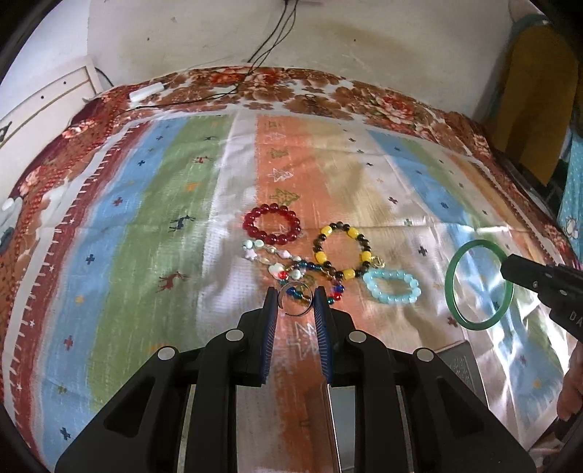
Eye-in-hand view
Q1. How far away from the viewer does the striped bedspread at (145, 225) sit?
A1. 25.3 cm.

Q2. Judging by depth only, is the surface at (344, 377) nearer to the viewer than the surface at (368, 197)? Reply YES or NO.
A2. YES.

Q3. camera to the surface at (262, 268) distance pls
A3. 24.6 cm.

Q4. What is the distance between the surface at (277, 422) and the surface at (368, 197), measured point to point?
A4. 34.0 cm.

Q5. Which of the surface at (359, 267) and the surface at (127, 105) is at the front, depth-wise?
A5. The surface at (359, 267).

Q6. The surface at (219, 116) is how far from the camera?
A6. 49.9 cm.

